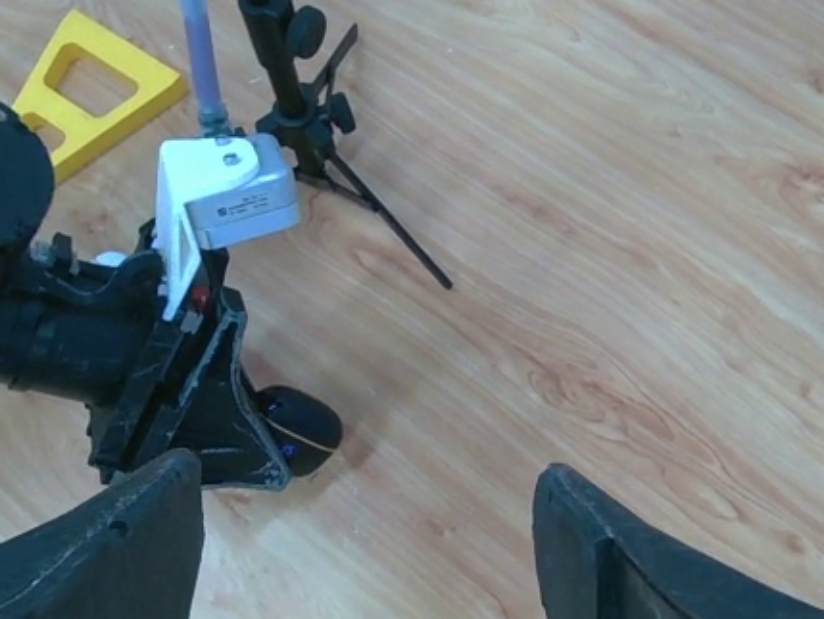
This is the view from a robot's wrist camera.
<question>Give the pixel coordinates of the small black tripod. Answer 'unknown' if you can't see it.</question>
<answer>(314, 118)</answer>
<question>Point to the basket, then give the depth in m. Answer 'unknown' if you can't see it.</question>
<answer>unknown</answer>
